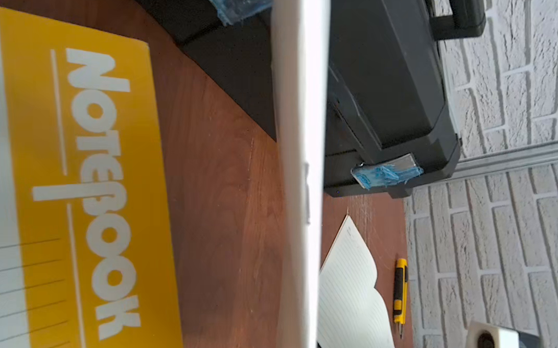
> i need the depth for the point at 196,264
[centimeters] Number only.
28.1
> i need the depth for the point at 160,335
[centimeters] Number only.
17.5
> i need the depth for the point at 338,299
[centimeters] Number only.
45.1
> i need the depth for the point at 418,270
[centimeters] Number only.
83.8
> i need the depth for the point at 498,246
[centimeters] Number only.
75.9
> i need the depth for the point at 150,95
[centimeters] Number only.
18.8
